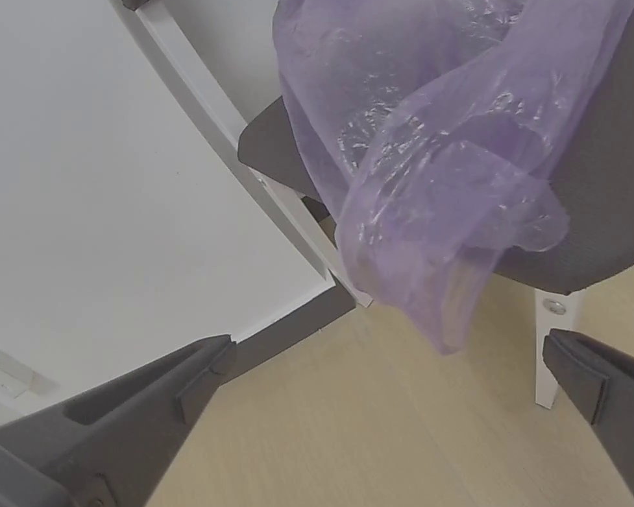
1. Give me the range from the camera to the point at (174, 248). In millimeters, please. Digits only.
503
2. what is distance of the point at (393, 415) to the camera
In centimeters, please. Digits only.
53.7
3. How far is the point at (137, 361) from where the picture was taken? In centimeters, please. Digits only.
63.6
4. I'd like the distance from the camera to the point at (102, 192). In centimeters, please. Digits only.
41.9
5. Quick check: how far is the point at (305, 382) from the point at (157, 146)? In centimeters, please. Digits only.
48.5
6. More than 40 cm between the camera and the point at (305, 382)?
yes
